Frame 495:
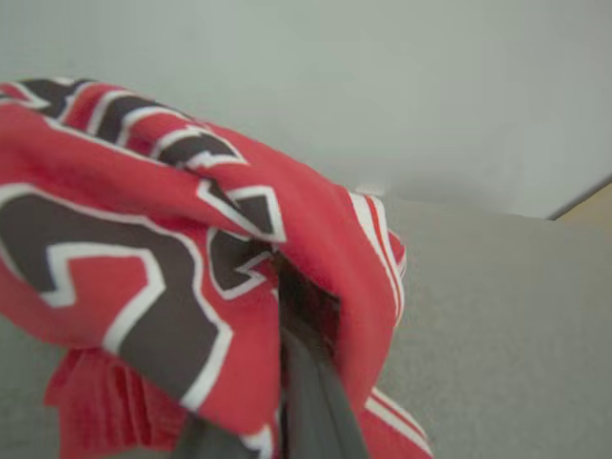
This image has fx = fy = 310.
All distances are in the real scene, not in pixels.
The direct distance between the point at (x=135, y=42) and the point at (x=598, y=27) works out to 22.8 inches.
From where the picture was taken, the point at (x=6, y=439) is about 4.0 inches away.
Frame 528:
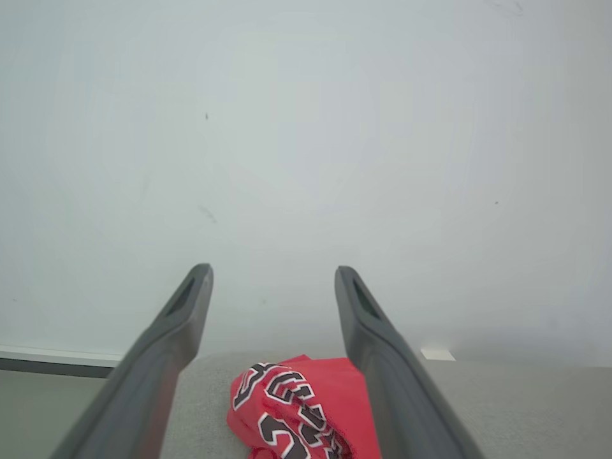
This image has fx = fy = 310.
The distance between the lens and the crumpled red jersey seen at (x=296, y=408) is 9.6 inches.
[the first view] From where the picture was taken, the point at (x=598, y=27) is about 17.4 inches away.
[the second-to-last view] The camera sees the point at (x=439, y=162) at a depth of 22.3 inches.
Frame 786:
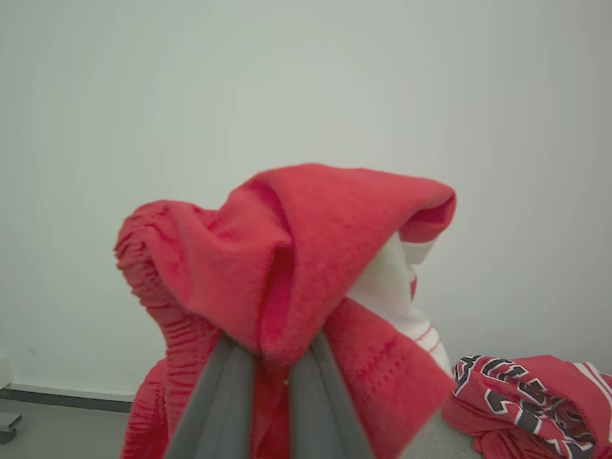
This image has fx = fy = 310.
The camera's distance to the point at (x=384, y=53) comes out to 22.8 inches.
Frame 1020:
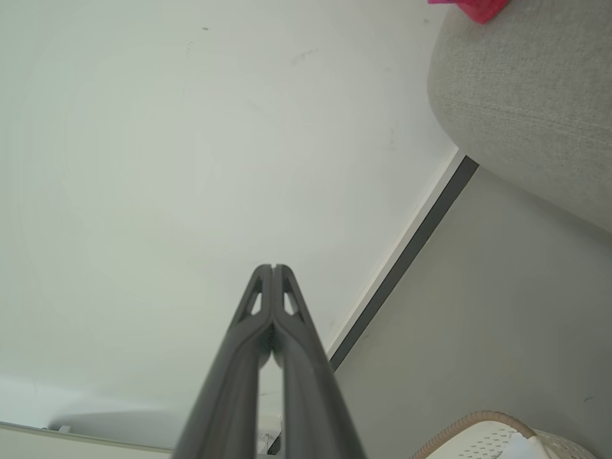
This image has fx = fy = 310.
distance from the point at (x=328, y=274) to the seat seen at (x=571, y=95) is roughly 24.2 inches
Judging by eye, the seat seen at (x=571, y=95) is 8.2 inches from the camera.
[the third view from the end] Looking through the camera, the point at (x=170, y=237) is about 21.5 inches away.
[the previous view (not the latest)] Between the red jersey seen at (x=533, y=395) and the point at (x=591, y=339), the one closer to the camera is the red jersey seen at (x=533, y=395).
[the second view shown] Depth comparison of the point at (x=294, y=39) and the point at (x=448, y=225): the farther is the point at (x=448, y=225).
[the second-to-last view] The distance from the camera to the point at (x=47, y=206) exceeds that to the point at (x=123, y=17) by 3.8 inches.
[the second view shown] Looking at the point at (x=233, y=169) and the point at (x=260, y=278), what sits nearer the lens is the point at (x=233, y=169).
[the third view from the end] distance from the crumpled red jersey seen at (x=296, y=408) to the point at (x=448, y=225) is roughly 19.6 inches
